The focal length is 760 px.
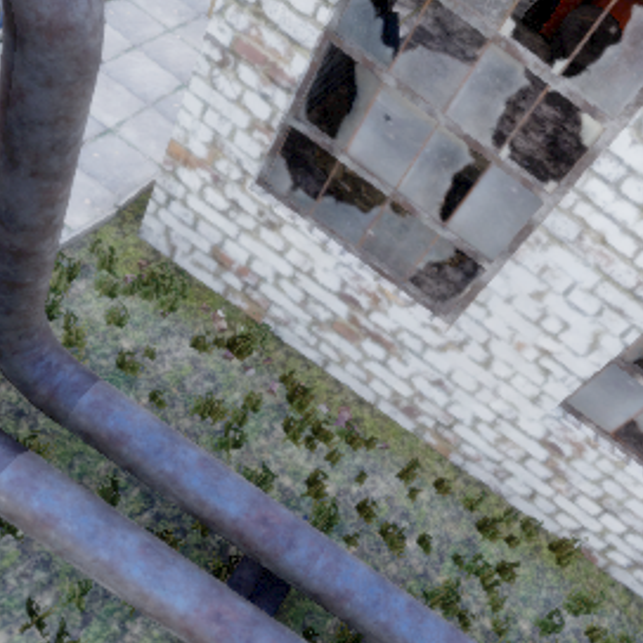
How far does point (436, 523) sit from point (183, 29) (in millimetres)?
9675

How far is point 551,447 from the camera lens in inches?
366

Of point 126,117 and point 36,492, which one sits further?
point 126,117

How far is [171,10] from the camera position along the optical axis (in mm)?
14115

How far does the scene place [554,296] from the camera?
812 cm

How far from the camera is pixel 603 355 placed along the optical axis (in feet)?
27.0

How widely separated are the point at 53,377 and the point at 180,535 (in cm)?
220

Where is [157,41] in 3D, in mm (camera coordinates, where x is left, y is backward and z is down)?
(2710, -13363, -4661)

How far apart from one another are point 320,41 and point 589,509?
21.6 ft

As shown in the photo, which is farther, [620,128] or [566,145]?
[566,145]

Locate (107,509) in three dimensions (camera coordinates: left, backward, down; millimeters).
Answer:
(1838, -6618, 1654)

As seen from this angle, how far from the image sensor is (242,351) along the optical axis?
962 cm

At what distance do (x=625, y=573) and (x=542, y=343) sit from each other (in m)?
3.90

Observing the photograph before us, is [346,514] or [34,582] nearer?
[34,582]

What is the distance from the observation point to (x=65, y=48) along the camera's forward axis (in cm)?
488

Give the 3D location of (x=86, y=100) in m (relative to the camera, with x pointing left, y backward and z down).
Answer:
(1.55, -5.31, -1.45)

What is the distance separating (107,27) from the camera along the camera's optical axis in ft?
42.4

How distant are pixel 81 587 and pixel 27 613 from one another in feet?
1.67

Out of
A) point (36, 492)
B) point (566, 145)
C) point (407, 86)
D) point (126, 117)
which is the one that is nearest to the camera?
point (36, 492)

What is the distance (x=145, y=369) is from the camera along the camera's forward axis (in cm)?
895

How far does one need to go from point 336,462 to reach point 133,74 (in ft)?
23.7

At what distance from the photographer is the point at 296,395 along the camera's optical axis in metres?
9.55

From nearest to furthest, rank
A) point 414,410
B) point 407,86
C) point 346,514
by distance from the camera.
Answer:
point 407,86 < point 346,514 < point 414,410
